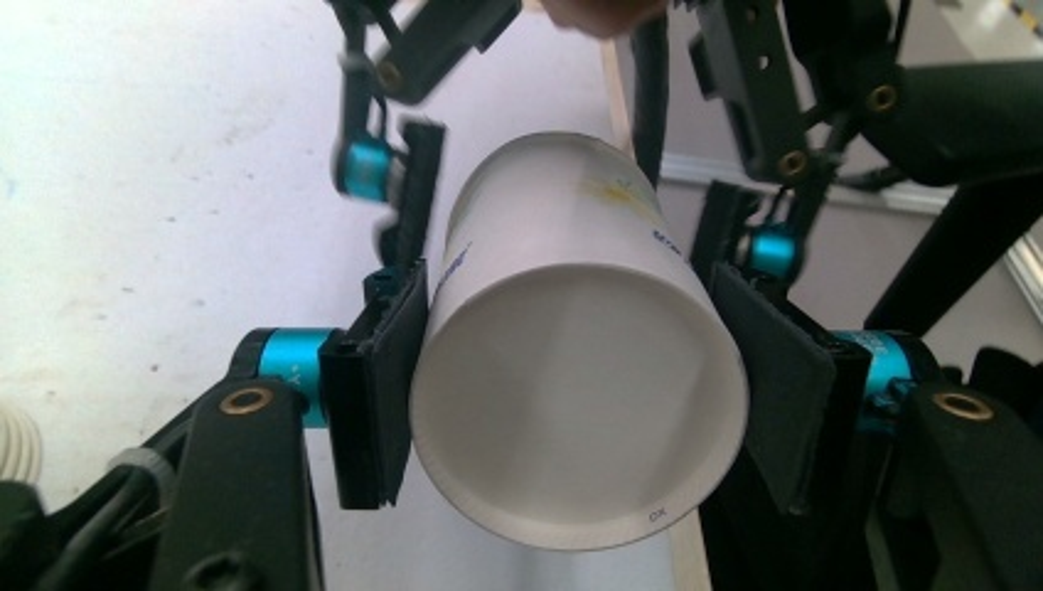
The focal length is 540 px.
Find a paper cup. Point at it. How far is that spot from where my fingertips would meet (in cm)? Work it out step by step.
Where the fingertips would meet: at (567, 330), depth ≈ 11.4 cm
Paper cup: at (576, 412), depth ≈ 8.2 cm
Ahead = object depth − fingertip depth = 8.2 − 11.4 = -3.2 cm
Right of the fingertips ≈ -0.1 cm
Down from the fingertips ≈ 1.1 cm
Distance = √(ahead² + right² + down²) = √((-3.2)² + (-0.1)² + 1.1²) = 3.4 cm
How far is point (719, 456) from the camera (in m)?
0.083
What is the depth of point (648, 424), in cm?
8.3
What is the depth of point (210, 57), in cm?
33.6
